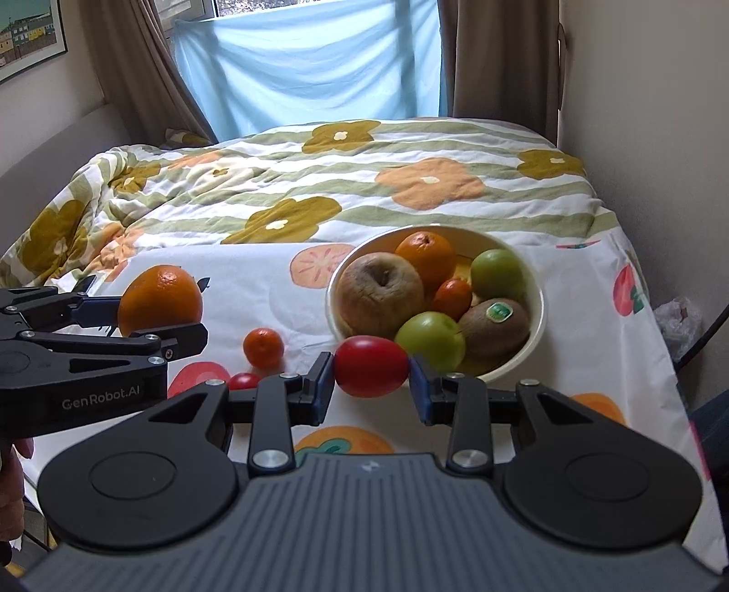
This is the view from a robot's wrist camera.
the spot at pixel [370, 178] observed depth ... 901 millimetres
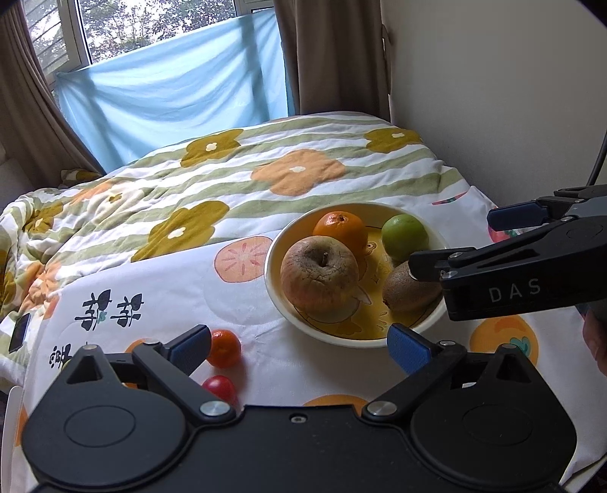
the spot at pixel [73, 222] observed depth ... 852 millimetres
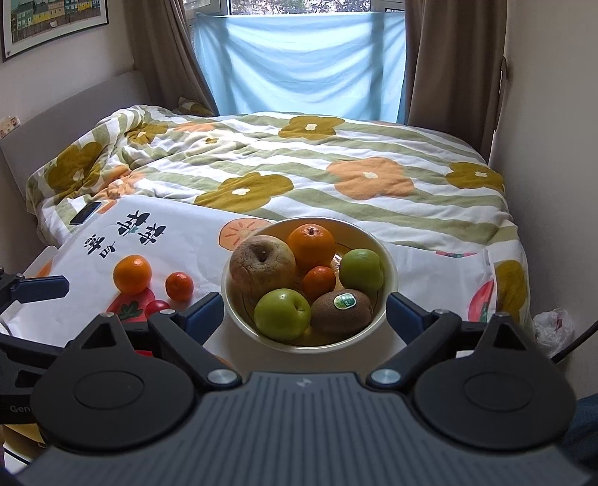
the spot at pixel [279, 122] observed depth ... 1260 millimetres
